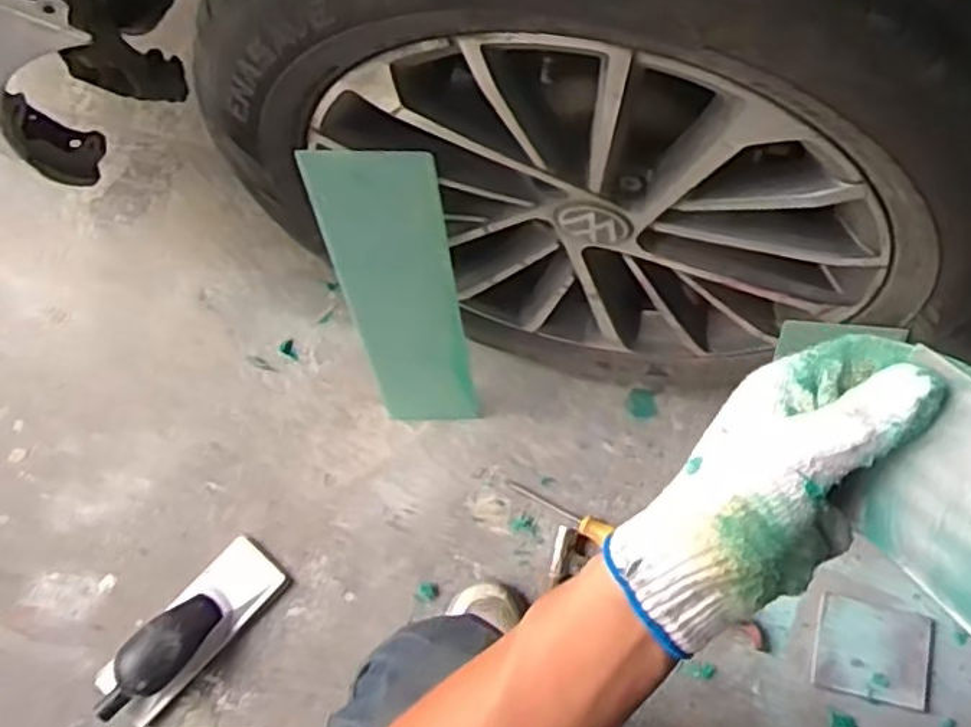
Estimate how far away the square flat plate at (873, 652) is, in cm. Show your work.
Edges: (814, 637), (931, 662)
Real size ≈ 12.9 cm
Apparent size = sqrt((931 - 814)^2 + (662 - 637)^2) = 120 px
Focal length ≈ 820 px
Depth = focal length * real size / apparent size = 820 * 12.9 / 120 = 88.2 cm
